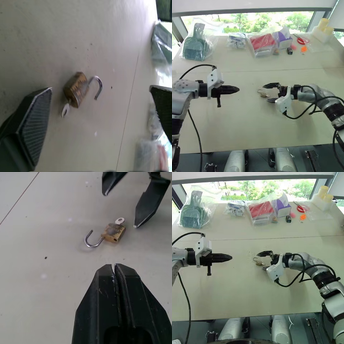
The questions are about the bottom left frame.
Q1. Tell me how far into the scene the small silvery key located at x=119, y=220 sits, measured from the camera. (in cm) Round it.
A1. Roughly 24 cm from the viewpoint.

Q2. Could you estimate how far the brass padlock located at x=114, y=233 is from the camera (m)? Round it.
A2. About 0.22 m.

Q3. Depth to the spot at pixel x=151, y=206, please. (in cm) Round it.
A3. The spot at pixel x=151, y=206 sits about 22 cm away.

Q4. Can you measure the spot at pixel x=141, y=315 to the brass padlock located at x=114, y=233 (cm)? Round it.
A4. They're about 17 cm apart.

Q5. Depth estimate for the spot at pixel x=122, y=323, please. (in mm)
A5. Roughly 63 mm from the viewpoint.

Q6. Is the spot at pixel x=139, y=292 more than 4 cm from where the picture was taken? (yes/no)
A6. yes

